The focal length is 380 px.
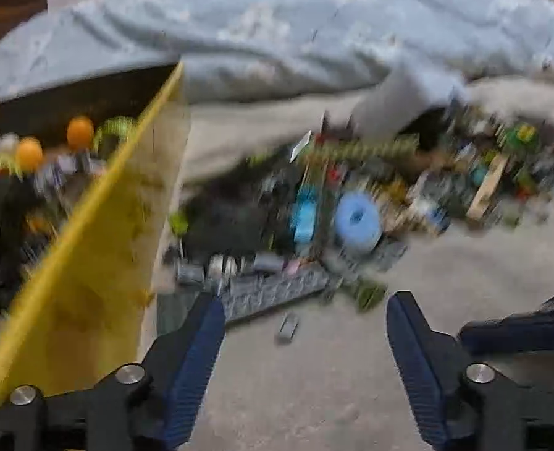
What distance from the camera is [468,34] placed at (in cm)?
58.2

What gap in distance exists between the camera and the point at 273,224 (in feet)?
0.802

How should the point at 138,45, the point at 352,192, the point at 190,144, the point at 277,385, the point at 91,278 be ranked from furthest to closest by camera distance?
the point at 138,45, the point at 190,144, the point at 352,192, the point at 277,385, the point at 91,278

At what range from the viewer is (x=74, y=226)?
0.399 feet

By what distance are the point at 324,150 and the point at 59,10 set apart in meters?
0.887

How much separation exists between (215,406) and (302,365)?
0.045m

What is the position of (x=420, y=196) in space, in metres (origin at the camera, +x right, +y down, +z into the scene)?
(0.103, -0.020, 0.259)

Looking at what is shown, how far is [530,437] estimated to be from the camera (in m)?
0.059

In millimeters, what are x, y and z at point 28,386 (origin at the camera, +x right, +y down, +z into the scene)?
(-58, 38, 69)

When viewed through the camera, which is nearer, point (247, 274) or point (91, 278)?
point (91, 278)

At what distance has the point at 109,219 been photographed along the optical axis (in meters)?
0.152

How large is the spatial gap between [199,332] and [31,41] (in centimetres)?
94.1

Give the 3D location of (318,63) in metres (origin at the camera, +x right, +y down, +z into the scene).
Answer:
(0.062, -0.247, 0.542)

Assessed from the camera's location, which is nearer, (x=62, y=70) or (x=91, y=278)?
(x=91, y=278)

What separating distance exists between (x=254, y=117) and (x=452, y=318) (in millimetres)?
376

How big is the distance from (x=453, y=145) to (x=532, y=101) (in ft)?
1.070

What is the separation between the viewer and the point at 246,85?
20.85 inches

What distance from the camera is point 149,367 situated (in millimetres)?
85

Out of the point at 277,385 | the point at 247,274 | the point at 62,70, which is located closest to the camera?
the point at 277,385

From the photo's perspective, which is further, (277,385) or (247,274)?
(247,274)

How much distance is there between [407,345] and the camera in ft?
0.318

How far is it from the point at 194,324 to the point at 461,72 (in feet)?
2.099

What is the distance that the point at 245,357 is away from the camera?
17.5 cm
